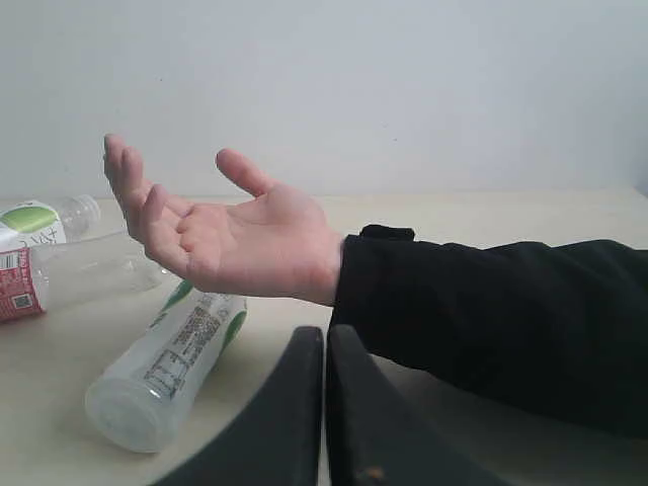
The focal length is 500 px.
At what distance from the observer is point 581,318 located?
10.33 inches

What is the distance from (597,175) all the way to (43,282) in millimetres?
684

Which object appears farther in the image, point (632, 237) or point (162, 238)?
point (632, 237)

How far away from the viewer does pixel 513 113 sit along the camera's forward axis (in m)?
0.637

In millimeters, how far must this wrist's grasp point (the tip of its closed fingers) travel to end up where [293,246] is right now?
178

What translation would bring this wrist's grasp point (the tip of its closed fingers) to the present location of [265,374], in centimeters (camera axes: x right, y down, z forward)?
(-4.7, 8.6, 27.8)

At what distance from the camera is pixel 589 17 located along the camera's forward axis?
0.575m

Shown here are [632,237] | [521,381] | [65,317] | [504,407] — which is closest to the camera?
[521,381]

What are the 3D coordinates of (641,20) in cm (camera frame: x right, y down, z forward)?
(36.5, -23.2, 57.5)

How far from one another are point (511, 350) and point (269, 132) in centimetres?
46.2

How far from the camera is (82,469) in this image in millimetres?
329

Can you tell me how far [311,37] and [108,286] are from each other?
35.8cm

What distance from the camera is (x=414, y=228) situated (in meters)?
0.606

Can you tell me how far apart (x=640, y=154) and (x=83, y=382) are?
0.695m

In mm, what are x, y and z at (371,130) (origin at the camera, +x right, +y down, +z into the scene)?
(63, -121, 650)

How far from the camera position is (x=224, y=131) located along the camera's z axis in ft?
2.144

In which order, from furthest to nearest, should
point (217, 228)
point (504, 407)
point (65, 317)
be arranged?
point (65, 317)
point (504, 407)
point (217, 228)

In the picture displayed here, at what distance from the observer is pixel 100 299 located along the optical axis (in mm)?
493

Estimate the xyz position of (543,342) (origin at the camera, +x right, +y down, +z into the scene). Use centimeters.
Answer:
(11.5, 6.2, 26.2)

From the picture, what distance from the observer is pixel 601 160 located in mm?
667

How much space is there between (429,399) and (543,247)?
5.85 inches

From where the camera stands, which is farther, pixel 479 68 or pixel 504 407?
pixel 479 68

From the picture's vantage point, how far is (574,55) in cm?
59.8

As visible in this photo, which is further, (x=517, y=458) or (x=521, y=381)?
(x=517, y=458)

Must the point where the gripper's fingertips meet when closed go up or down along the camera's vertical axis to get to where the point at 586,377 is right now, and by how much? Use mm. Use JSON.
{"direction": "down", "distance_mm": 45}

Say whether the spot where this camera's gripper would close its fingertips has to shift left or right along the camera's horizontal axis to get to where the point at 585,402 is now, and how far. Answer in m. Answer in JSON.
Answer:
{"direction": "right", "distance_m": 0.137}

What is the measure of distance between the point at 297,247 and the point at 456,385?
123 millimetres
